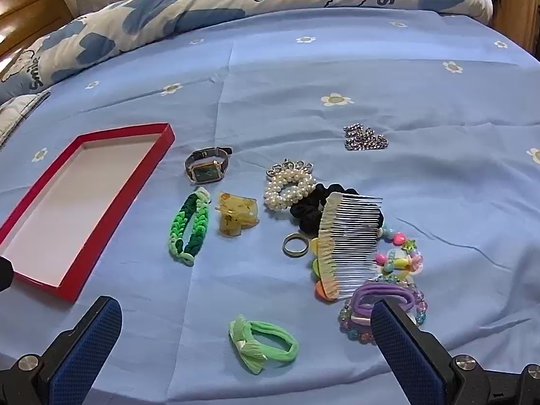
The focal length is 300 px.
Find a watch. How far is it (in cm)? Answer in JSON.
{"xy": [206, 164], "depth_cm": 35.0}
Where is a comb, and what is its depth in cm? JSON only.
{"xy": [350, 248], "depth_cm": 23.5}
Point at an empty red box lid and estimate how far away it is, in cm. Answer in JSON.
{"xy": [160, 141], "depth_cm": 40.1}
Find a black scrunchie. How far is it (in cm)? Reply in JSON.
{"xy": [311, 207], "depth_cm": 27.6}
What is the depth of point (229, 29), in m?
0.771
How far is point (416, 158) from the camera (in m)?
0.299
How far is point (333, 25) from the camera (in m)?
0.678
